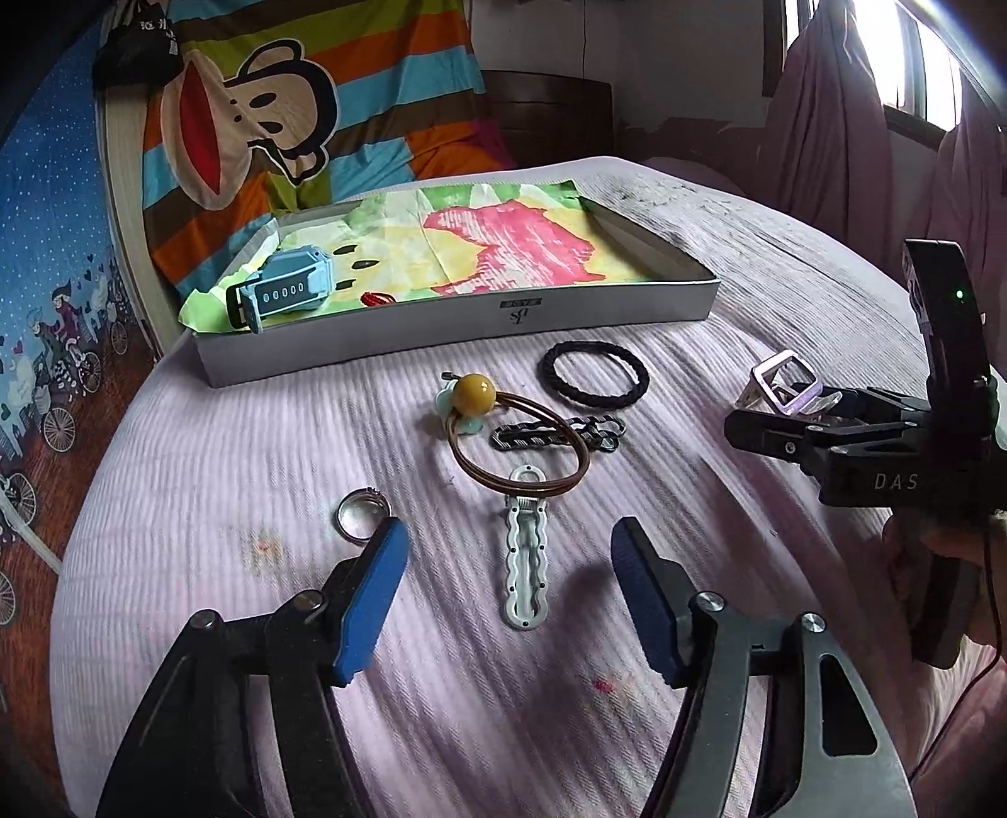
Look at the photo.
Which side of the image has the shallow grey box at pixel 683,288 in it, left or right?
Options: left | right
right
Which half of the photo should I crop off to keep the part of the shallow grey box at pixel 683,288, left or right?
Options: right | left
left
